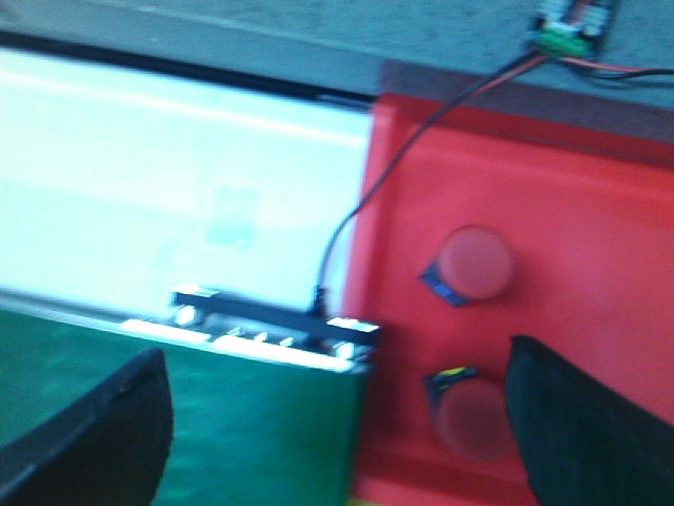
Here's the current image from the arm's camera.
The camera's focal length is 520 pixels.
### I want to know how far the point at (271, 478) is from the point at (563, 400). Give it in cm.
19.8cm

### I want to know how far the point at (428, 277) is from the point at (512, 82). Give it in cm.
12.1cm

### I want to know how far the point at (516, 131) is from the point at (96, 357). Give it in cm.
27.0cm

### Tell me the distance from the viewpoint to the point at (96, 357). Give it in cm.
26.1cm

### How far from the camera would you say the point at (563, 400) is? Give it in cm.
9.0cm

